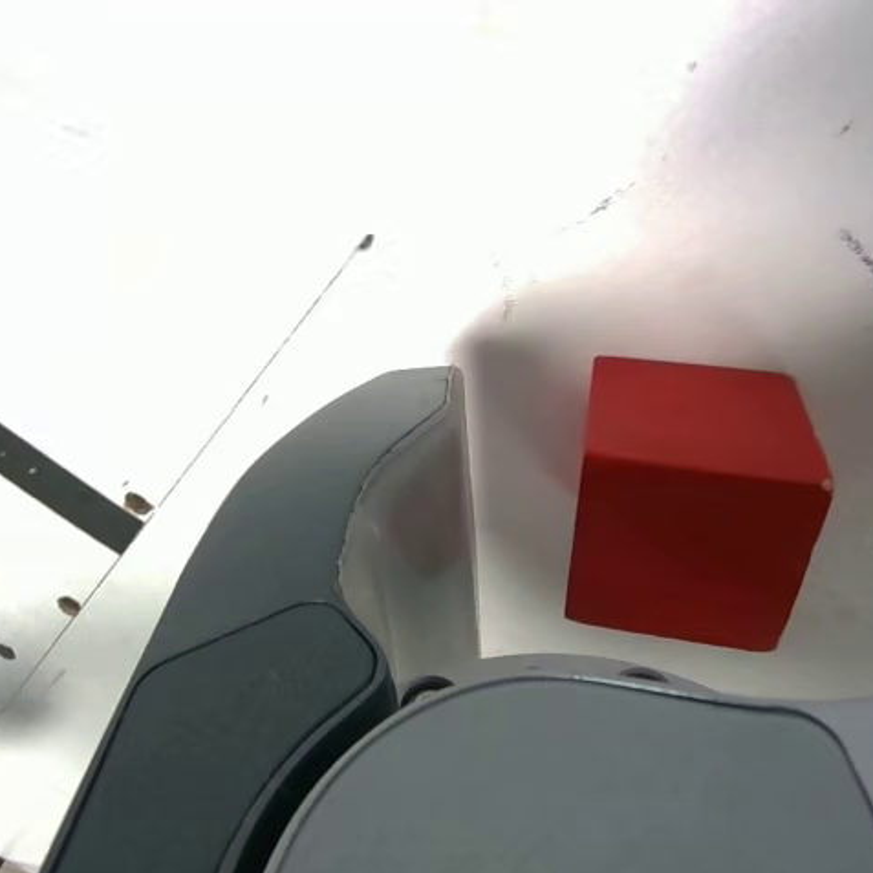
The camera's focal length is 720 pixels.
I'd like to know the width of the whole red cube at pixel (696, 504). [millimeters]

Maybe 40 mm.

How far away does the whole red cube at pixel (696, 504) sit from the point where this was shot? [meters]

It's roughly 0.119 m from the lens.

